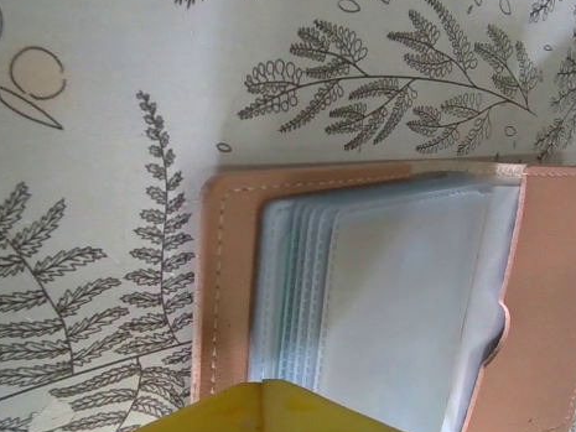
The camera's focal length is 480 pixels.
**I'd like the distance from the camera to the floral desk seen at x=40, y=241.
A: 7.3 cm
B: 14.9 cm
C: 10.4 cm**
A: 7.3 cm

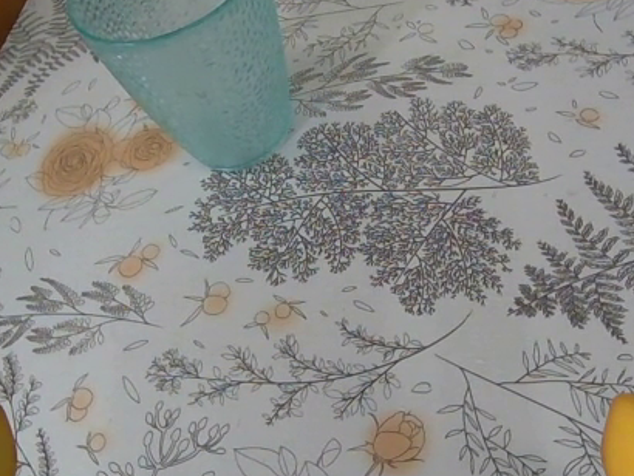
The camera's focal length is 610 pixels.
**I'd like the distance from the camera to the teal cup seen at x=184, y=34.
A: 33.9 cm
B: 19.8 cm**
B: 19.8 cm

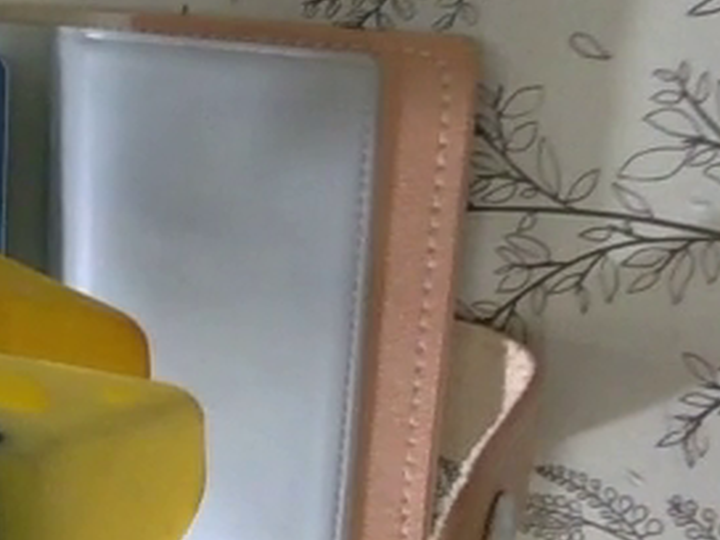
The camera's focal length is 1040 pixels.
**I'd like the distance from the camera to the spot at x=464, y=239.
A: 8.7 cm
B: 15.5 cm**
B: 15.5 cm

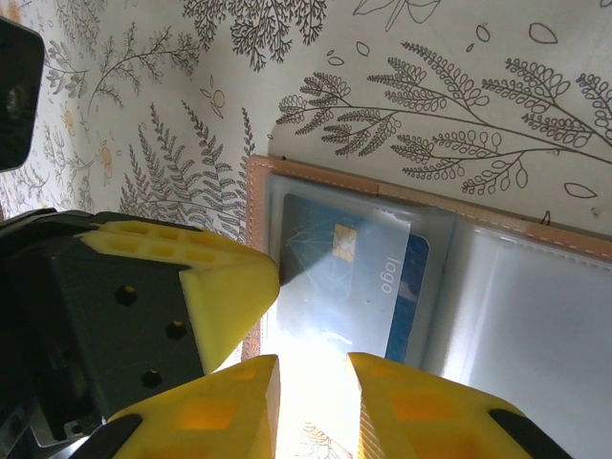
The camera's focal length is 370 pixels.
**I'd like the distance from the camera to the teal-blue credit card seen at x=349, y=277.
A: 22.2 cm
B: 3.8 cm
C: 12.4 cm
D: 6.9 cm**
C: 12.4 cm

